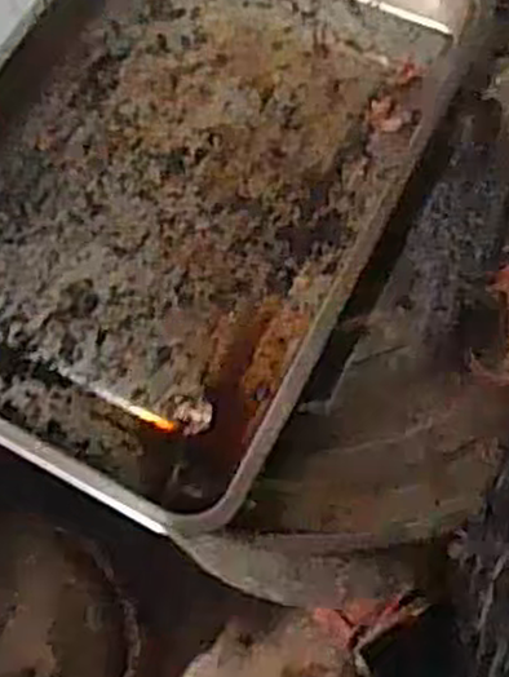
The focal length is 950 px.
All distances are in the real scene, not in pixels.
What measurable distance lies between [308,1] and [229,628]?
869 mm

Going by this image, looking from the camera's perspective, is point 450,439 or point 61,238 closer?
point 450,439

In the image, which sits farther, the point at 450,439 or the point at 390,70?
the point at 390,70

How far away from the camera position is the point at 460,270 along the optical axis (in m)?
0.697

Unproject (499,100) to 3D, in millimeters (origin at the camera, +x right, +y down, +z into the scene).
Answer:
(202, -197, 781)

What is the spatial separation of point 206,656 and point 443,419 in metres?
0.771

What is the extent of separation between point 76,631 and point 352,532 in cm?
62.5

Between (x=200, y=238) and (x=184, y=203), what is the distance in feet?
0.111

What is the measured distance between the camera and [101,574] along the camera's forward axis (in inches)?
46.20

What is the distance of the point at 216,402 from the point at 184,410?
0.079 ft

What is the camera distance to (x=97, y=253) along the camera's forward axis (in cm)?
74.6

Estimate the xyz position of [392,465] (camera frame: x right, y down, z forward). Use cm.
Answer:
(9.8, 9.0, 67.7)

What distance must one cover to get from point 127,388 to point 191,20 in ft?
1.115

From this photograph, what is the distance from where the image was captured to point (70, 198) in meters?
0.766

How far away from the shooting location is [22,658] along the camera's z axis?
46.74 inches

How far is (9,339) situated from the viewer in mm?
721

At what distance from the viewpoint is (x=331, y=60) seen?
79.6 cm

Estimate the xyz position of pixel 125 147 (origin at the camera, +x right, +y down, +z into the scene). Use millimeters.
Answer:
(-105, -156, 780)

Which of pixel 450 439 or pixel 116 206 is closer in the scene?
pixel 450 439

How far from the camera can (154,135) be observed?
2.572ft

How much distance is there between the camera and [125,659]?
1.177 metres
